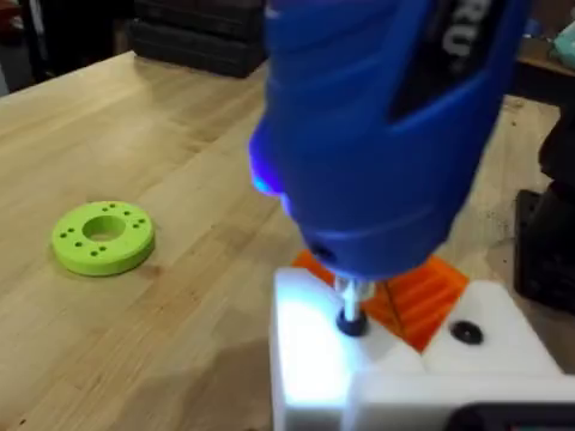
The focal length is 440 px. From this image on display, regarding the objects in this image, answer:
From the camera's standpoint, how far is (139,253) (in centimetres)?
38.0

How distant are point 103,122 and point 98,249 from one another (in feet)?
0.94

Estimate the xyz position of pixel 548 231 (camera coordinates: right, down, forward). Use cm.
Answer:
(25.6, 1.6, 45.1)

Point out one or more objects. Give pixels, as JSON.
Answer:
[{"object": "bright green ring-shaped disc", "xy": [104, 235]}]

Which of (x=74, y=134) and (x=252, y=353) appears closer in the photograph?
(x=252, y=353)

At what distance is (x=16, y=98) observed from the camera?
0.61m

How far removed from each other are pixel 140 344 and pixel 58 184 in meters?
0.24

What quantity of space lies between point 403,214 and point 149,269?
31.9 centimetres

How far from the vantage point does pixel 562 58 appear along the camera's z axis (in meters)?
1.62

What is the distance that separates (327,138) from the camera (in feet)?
0.33

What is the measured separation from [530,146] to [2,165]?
74.4 centimetres

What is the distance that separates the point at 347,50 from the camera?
3.65 inches

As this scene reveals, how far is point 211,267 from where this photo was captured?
0.40m

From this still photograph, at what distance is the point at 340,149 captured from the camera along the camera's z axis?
10.0 cm

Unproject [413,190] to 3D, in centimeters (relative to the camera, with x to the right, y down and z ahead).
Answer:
(2.9, -0.6, 10.5)

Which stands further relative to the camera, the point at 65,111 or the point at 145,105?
the point at 145,105

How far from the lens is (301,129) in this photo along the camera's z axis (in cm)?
10.4

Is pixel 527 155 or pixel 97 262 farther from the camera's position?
pixel 527 155
